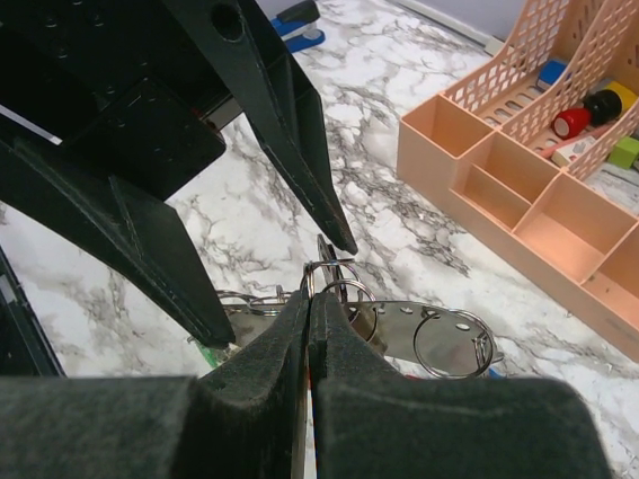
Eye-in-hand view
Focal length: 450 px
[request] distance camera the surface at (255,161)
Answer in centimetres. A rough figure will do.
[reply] Estimated at 58 centimetres.
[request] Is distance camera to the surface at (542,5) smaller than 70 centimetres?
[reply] Yes
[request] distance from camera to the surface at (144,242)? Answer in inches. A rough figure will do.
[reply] 6 inches.
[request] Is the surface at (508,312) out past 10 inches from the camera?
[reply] Yes
